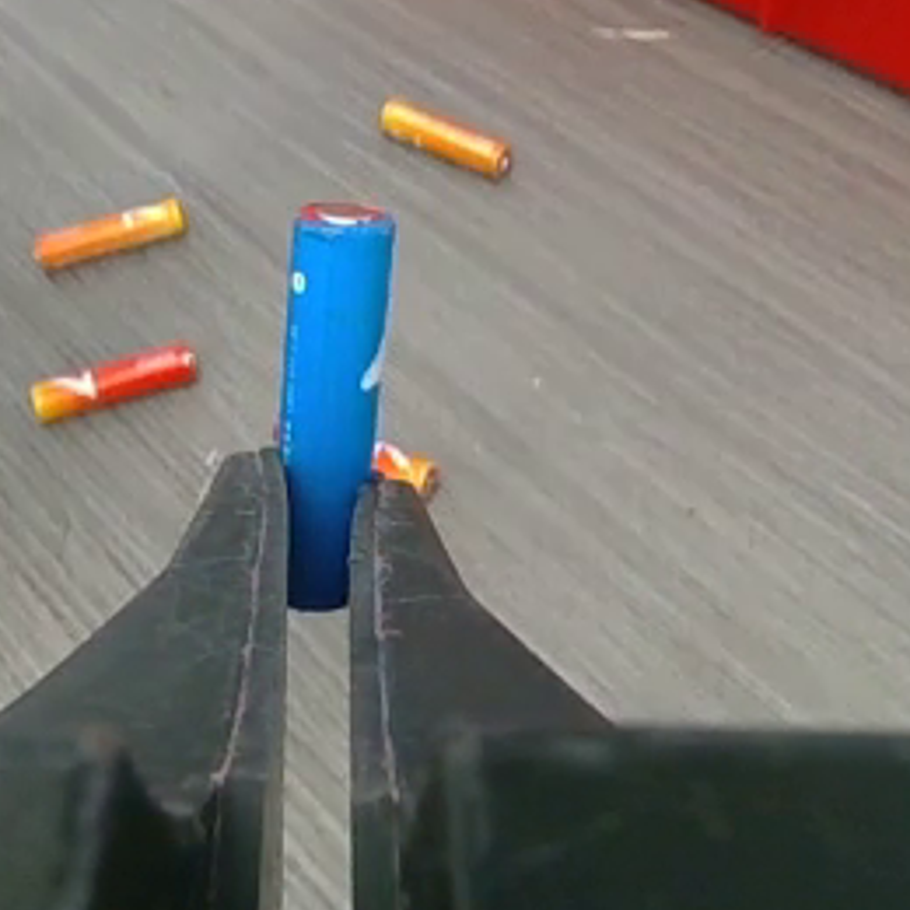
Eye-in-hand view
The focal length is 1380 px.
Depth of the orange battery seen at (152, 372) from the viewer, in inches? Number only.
14.1
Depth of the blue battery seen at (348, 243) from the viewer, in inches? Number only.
5.3
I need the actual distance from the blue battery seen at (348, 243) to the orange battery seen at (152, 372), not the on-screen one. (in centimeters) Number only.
23.0
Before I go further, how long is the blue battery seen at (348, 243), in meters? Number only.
0.043
